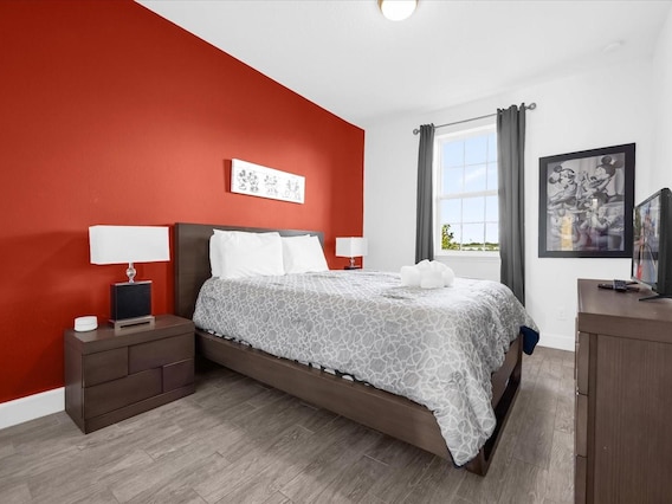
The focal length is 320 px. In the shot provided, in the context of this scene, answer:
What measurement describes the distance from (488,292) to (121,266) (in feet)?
8.60

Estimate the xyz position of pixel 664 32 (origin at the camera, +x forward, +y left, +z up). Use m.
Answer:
(2.43, -2.59, 1.73)

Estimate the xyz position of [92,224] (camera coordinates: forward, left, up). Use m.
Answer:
(2.26, 1.68, 0.19)

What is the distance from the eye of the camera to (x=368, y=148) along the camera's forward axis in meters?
4.86

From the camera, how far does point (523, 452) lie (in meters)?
1.60

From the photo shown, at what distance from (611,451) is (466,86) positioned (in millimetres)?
3597

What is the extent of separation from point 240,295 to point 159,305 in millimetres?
823

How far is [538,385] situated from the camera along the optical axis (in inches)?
94.0

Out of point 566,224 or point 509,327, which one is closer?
point 509,327

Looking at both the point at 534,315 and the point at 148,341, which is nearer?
the point at 148,341

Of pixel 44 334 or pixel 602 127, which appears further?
pixel 602 127

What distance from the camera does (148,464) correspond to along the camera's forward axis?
5.13 feet

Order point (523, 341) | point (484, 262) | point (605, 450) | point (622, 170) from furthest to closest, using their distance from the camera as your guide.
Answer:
1. point (484, 262)
2. point (622, 170)
3. point (523, 341)
4. point (605, 450)

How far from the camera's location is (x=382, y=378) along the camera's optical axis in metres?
1.51

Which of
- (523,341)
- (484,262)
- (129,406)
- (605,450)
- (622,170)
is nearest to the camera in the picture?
(605,450)

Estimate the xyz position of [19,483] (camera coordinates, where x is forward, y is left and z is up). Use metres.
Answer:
(1.45, 1.40, -1.02)

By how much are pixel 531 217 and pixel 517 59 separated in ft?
5.22

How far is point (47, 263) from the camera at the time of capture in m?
2.08

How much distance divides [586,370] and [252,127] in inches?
133

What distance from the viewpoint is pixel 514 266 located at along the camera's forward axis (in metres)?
3.46

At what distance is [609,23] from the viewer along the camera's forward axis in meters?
2.48

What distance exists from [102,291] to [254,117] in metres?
2.17

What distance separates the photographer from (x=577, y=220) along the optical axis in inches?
126
